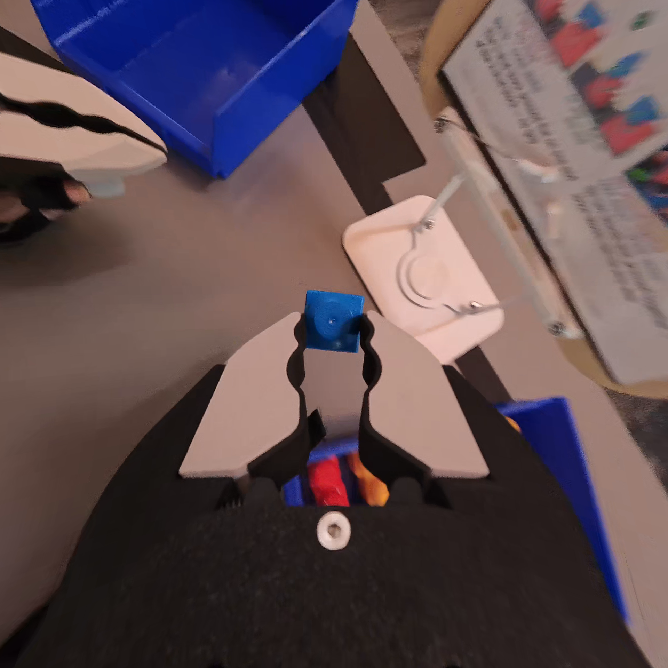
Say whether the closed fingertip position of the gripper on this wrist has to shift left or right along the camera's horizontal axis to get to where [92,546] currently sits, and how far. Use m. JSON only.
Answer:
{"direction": "left", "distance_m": 0.044}

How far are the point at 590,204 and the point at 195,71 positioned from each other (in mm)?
483

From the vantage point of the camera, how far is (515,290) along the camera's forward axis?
421 millimetres

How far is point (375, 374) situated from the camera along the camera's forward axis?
0.310ft

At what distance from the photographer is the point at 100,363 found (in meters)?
0.298

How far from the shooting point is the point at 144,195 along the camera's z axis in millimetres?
337

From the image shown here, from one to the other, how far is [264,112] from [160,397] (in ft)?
1.139

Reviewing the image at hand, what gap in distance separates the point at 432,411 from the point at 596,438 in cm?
50.1

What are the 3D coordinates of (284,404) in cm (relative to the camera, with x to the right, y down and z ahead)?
(-1.4, 2.0, 7.9)

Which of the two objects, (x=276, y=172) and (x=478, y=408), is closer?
(x=478, y=408)

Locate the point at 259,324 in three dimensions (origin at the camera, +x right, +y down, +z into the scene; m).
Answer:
(-0.090, -0.011, 0.338)

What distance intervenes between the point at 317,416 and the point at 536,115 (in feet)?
1.053

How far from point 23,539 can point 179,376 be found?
19.3cm

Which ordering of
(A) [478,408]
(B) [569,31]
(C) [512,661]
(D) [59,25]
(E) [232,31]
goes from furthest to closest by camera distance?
(E) [232,31] → (D) [59,25] → (B) [569,31] → (A) [478,408] → (C) [512,661]

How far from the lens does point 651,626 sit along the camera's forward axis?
1.257 ft

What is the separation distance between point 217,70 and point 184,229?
0.237m

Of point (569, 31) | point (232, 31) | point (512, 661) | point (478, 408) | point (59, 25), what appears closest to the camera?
point (512, 661)

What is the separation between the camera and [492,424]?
0.242ft

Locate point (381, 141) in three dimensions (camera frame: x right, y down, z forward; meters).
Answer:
(0.071, -0.287, 0.419)

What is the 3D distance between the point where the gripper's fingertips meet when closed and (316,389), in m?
0.210

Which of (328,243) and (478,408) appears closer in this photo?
(478,408)

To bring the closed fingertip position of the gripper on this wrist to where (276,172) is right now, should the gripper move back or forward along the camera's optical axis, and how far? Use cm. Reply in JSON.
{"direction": "forward", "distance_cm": 23.3}

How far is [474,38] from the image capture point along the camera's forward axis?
20.5 cm

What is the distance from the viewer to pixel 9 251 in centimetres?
29.8

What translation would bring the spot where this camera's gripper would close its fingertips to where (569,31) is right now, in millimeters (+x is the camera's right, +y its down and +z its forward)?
(143, -176, 27)

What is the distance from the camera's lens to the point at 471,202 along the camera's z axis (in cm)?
43.3
